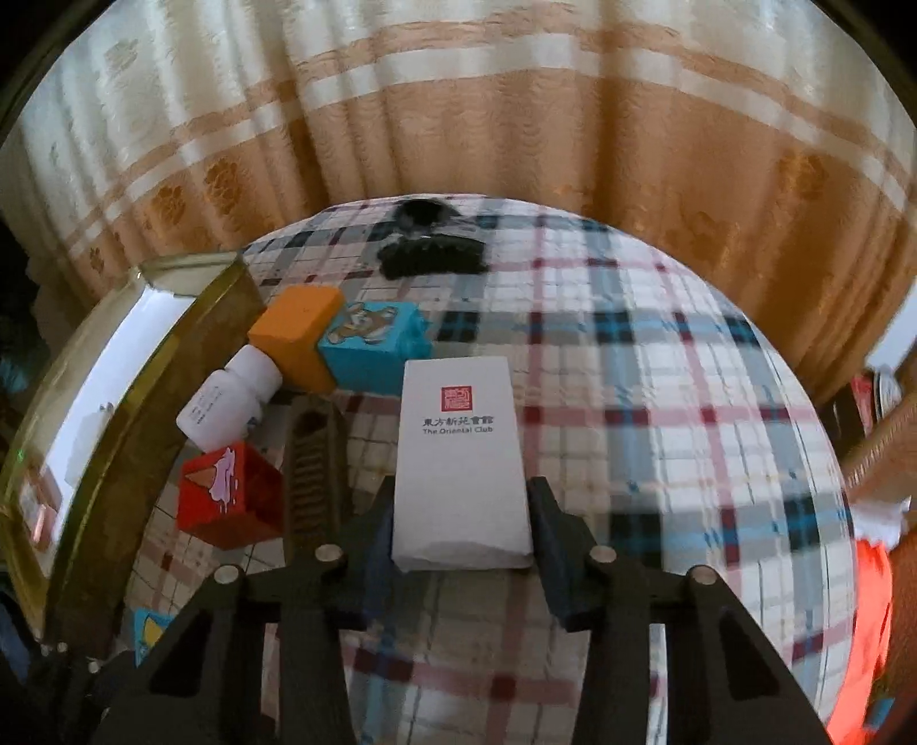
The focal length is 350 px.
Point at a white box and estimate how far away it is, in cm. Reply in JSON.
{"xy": [462, 459], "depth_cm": 10.9}
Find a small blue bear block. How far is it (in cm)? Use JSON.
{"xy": [373, 344], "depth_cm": 14.1}
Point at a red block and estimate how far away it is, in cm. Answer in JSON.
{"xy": [230, 496], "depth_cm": 10.4}
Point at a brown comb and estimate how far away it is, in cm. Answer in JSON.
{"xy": [316, 476], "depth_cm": 12.6}
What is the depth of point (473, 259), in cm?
20.2
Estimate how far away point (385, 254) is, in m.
0.20
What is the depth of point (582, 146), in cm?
23.9
